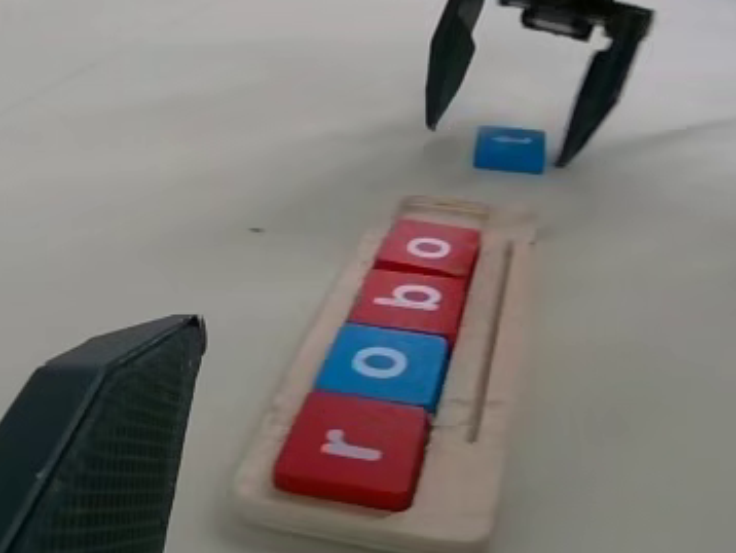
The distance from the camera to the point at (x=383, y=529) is 18.6 cm.
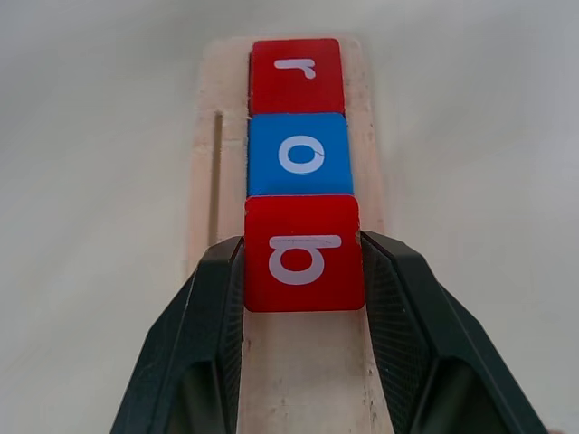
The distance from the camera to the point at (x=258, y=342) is 10.7 cm.
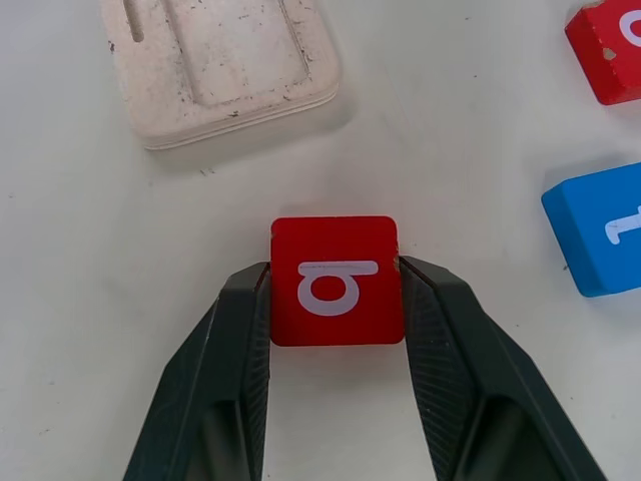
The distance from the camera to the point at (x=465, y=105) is 12.5 cm.
